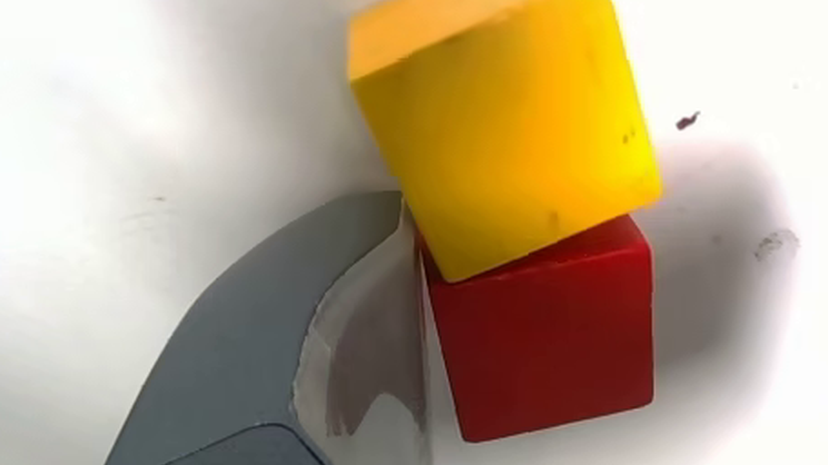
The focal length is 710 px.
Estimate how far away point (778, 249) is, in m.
0.174
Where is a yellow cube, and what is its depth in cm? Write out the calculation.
Location: (491, 73)
Endpoints: (384, 155), (623, 55)
Span in the image = sqrt((623 - 384)^2 + (155 - 55)^2) = 259 px
Physical span ≈ 3.7 cm
Depth = focal length * physical span / span in the image = 710 * 3.7 / 259 = 10.1 cm
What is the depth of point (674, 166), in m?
0.160
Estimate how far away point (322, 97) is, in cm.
14.5
